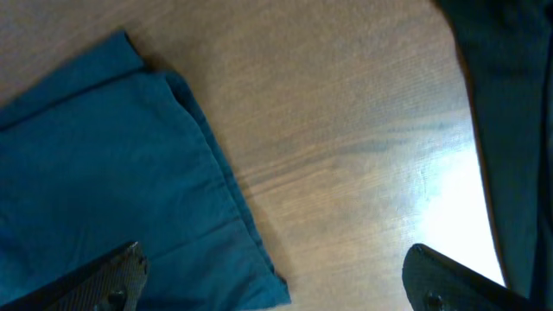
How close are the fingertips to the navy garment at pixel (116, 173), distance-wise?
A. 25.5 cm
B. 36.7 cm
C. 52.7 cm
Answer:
A
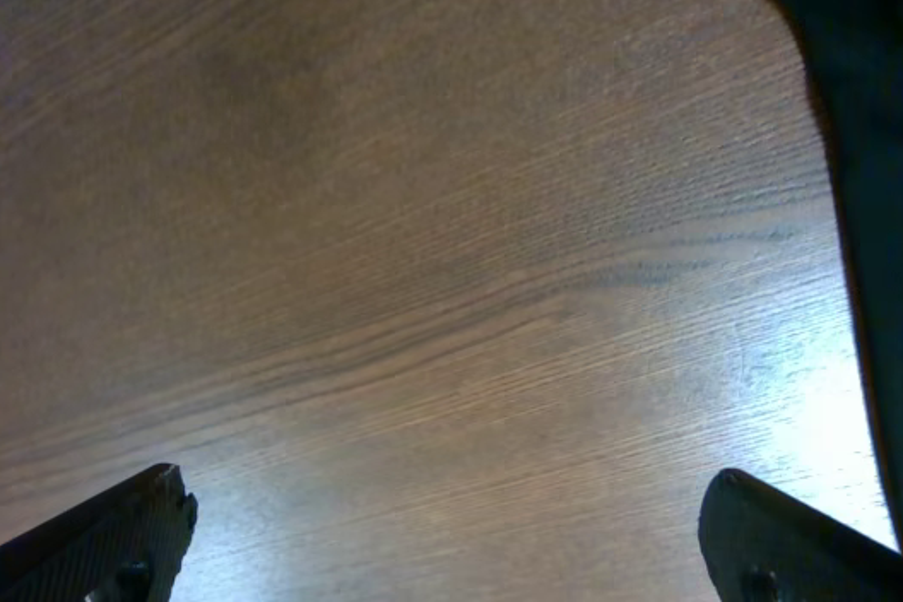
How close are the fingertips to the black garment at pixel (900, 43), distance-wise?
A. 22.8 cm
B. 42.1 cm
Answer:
A
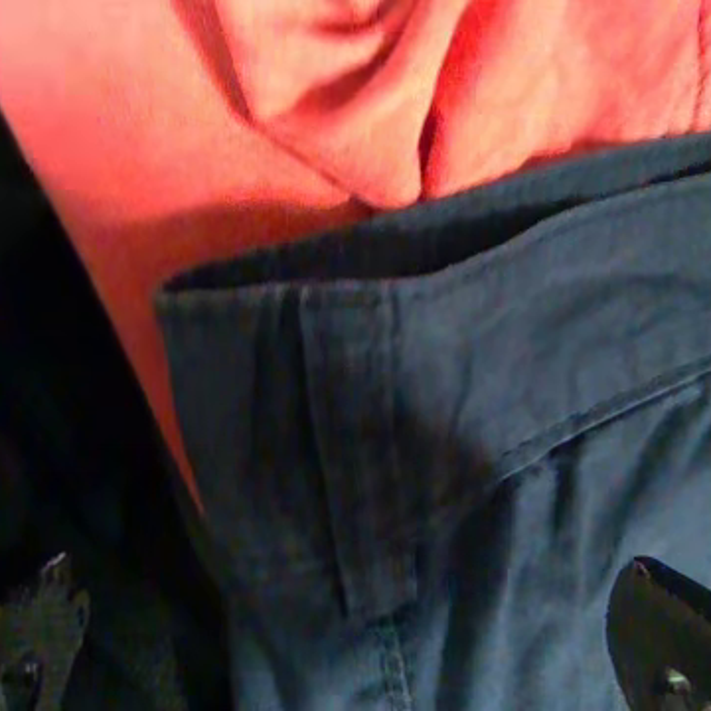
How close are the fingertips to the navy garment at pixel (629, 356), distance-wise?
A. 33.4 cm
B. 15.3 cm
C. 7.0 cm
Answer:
C
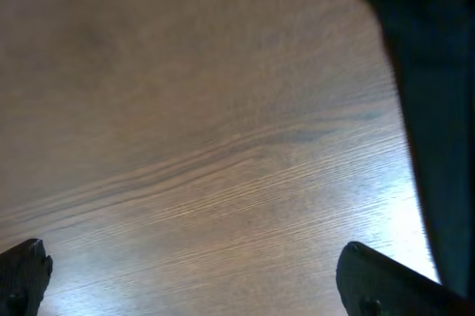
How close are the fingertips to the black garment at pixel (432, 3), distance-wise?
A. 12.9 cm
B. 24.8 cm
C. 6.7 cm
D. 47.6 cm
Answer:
B
